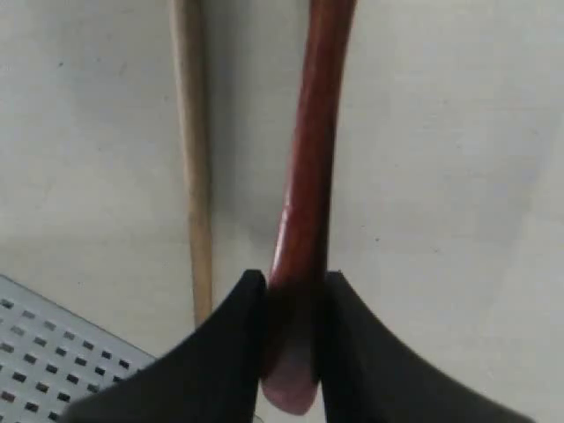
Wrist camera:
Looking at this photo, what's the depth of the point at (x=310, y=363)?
Depth: 10.8 centimeters.
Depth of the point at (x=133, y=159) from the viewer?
Maybe 13.8 centimeters.
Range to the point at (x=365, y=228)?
14.9 centimeters from the camera.
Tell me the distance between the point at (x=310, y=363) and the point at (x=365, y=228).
Somewhere around 5.5 centimeters.
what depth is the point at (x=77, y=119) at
Somewhere near 13.0 centimeters.
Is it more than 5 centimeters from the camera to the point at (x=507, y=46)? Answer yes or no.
Yes
